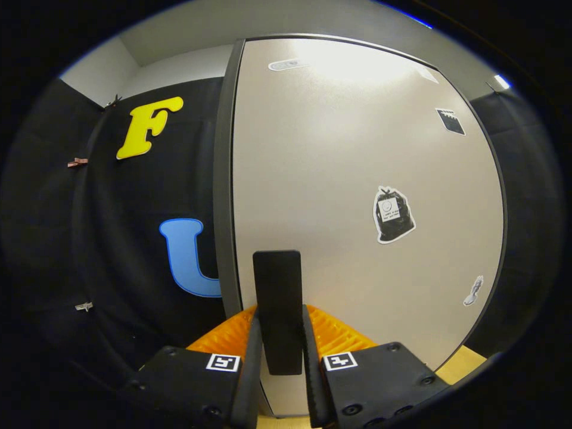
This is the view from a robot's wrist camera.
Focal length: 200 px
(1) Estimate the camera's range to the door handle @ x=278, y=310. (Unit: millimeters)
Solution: 110 mm.
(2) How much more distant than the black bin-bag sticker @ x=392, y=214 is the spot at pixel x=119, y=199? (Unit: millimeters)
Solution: 372 mm.
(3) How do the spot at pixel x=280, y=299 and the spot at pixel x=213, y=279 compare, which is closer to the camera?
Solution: The spot at pixel x=280, y=299.
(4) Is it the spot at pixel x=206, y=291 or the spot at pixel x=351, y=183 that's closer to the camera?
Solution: The spot at pixel x=351, y=183.
